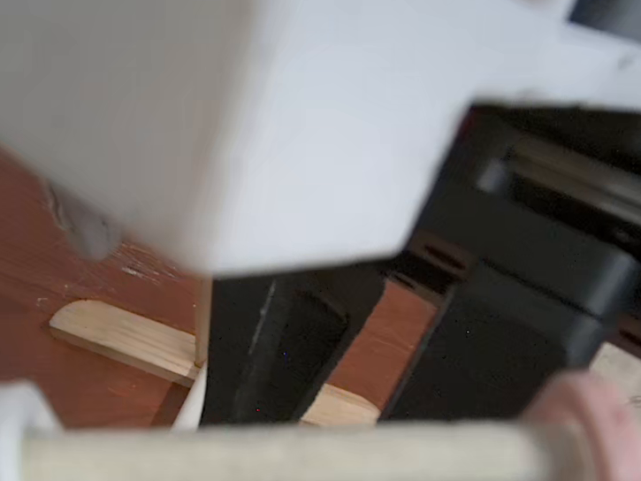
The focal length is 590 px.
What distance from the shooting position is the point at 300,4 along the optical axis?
0.045 m

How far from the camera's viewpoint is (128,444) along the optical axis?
0.053 meters

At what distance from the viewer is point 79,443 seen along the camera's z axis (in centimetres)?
5.2

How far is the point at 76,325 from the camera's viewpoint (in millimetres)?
366

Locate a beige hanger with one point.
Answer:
(318, 468)
